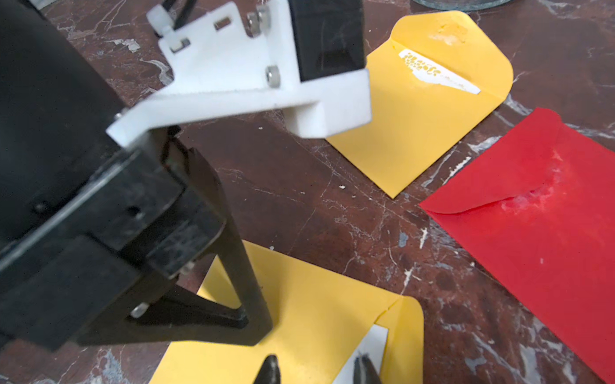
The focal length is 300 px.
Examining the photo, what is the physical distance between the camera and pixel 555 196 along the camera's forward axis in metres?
0.164

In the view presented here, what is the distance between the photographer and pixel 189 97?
88mm

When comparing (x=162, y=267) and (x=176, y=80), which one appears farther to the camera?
(x=176, y=80)

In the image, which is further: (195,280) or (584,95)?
(584,95)

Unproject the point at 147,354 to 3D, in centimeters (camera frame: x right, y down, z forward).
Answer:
(-8.6, 8.2, 16.0)

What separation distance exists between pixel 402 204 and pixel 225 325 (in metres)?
0.118

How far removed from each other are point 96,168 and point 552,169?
22.1 cm

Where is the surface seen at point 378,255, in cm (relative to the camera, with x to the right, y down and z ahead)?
(4.1, 3.4, 16.7)

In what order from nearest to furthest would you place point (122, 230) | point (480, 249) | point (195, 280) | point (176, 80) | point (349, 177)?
1. point (122, 230)
2. point (176, 80)
3. point (480, 249)
4. point (195, 280)
5. point (349, 177)

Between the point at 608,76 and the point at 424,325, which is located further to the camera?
the point at 608,76

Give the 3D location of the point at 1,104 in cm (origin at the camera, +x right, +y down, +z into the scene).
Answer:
(-7.3, -1.9, 7.3)

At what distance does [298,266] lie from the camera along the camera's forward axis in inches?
6.69

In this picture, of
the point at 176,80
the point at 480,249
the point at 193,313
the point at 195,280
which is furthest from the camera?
the point at 195,280

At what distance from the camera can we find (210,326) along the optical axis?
129mm

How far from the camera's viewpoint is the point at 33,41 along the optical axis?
0.081 meters

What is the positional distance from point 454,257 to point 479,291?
2.0 centimetres

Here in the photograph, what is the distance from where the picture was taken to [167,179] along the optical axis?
0.069 meters

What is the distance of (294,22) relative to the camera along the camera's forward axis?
0.095m

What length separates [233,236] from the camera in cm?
11.2

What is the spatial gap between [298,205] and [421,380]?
0.111 m

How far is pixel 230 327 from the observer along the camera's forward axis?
0.136 meters

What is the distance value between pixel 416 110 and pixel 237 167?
0.448ft
